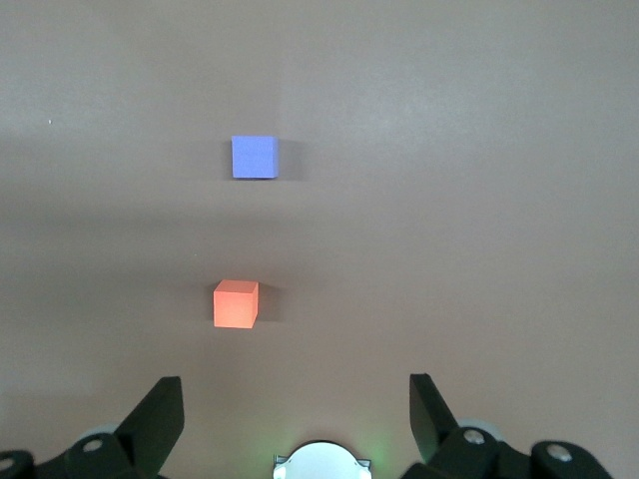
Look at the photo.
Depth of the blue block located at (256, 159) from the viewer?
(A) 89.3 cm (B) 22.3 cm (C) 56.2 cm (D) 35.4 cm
(C)
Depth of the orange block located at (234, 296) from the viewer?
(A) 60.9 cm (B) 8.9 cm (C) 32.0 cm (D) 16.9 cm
(A)
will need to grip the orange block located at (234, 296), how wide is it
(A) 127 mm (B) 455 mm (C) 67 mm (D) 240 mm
(C)
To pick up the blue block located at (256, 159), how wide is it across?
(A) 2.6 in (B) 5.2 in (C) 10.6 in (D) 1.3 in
(A)
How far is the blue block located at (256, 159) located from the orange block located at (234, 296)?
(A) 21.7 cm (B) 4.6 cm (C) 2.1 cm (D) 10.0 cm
(A)
